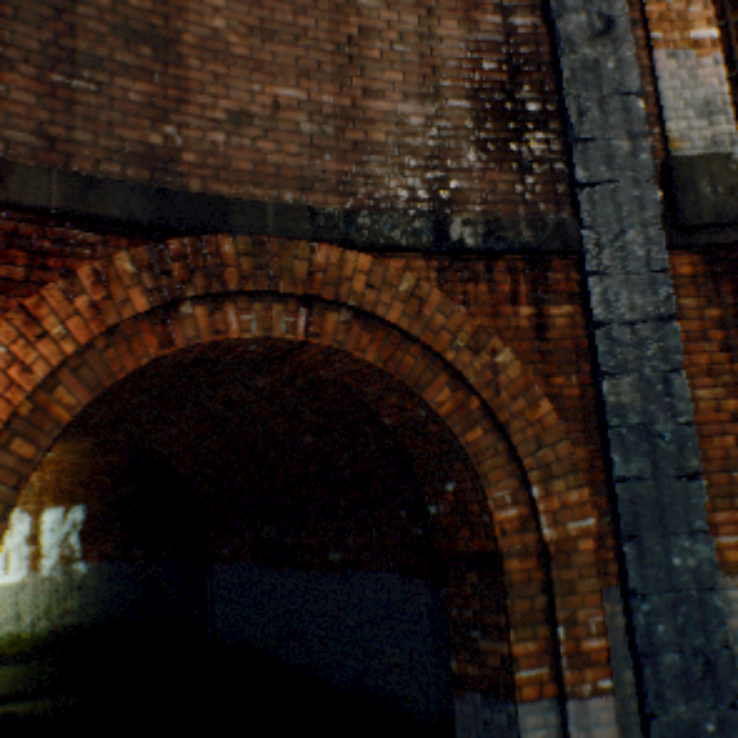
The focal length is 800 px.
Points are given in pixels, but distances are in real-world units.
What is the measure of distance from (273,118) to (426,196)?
129cm

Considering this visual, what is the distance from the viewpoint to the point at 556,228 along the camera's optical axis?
6149mm

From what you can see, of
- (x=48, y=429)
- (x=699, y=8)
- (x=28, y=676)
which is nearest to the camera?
(x=48, y=429)

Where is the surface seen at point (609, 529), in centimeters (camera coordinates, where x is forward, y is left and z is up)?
(588, -177, -115)

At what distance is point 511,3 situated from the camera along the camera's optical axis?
6583 mm

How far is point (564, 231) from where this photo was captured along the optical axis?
20.2ft

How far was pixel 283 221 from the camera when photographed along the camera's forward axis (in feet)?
18.3

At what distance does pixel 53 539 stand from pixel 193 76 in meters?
15.4

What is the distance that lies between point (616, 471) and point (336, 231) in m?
2.66

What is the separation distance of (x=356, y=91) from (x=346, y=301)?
5.77 ft

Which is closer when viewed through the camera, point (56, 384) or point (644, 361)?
point (56, 384)

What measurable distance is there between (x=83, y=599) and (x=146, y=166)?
15717 mm

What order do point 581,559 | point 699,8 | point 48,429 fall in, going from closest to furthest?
point 48,429, point 581,559, point 699,8

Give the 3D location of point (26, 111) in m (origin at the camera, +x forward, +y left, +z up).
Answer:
(4.92, 2.08, 1.59)

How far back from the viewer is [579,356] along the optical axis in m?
6.09

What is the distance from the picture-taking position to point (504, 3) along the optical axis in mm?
6577

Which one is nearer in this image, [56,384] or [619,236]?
[56,384]

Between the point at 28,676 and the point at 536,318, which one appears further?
the point at 28,676

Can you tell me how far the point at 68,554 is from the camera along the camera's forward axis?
741 inches

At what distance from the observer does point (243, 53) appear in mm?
5790

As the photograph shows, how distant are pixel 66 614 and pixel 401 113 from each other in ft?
52.4

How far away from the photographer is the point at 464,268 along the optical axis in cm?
607

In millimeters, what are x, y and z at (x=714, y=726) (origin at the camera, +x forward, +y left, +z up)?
(5500, -2348, -2388)
